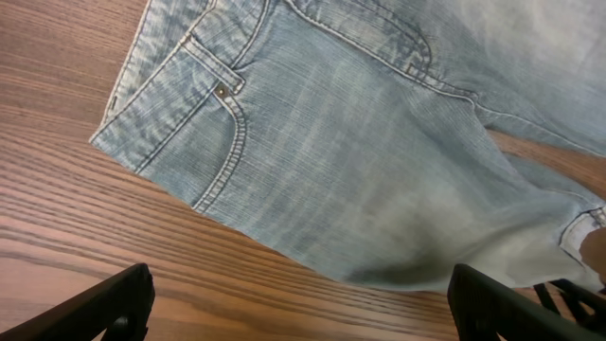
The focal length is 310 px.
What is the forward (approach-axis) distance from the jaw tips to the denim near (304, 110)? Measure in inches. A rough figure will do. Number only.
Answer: 8
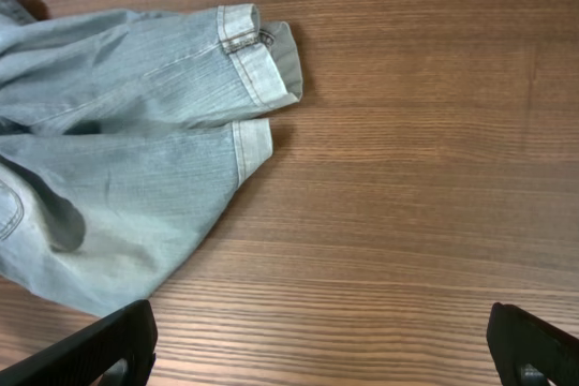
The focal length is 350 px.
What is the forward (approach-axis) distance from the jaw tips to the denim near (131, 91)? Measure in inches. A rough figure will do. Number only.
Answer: 11
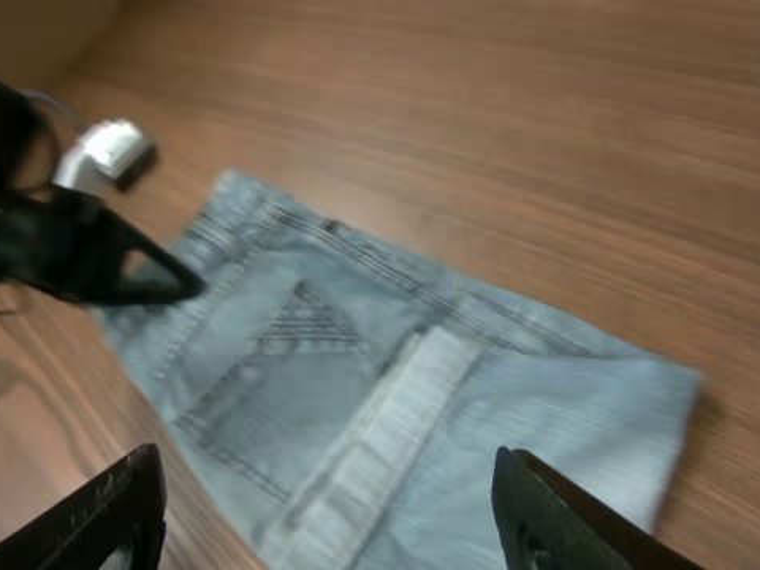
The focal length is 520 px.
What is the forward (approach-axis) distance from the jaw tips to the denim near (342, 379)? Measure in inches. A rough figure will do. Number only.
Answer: 10
